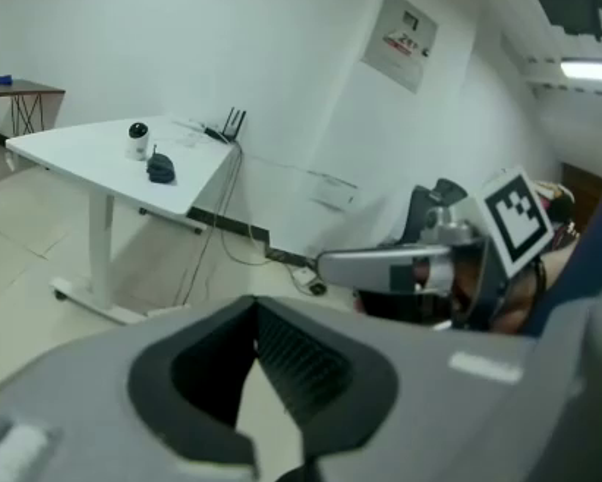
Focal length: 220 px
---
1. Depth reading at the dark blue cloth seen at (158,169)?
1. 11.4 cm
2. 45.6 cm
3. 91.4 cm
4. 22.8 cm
2.
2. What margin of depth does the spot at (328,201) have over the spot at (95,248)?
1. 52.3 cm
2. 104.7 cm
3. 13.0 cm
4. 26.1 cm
2.
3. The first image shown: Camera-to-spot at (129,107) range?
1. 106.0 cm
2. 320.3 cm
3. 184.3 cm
1.
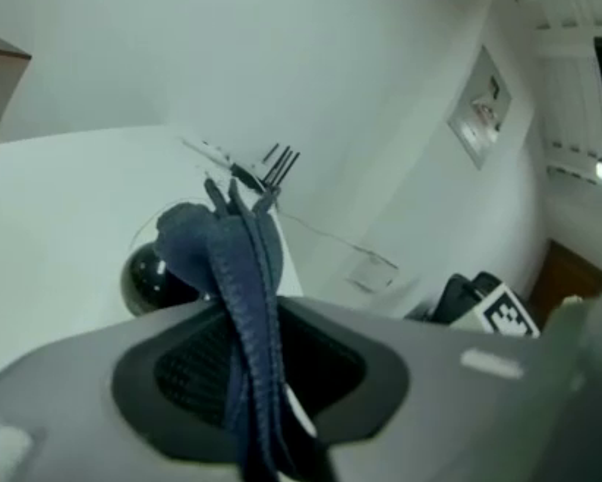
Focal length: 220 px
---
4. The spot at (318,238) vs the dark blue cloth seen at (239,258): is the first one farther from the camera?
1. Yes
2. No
1.
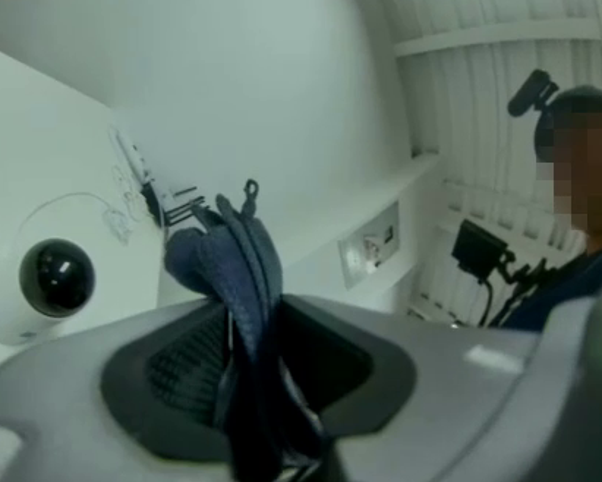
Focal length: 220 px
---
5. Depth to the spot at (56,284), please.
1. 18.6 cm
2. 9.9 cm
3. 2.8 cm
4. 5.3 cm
2.
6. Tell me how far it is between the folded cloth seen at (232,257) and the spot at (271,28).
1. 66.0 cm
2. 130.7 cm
2.
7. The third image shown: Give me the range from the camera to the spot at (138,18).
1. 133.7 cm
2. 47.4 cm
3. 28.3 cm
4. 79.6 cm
2.
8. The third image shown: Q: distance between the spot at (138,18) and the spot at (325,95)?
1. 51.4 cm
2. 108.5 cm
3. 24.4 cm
2.
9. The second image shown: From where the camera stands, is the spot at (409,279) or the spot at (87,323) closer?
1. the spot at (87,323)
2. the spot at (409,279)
1.
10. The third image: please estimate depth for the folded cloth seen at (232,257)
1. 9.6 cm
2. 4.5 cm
1.
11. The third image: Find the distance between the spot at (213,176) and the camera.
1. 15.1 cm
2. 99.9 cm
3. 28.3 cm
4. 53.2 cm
2.
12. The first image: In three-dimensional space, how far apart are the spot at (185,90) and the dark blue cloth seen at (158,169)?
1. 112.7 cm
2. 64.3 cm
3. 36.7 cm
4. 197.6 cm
1.
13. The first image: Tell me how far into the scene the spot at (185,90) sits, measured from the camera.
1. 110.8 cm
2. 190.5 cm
1.
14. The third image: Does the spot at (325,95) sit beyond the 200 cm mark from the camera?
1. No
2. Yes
1.
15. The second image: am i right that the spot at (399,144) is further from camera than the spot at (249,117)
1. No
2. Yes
2.
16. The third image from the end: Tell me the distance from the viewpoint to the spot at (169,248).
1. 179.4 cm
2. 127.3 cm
2.
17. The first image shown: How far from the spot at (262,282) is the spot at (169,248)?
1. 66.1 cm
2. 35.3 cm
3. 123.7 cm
1.
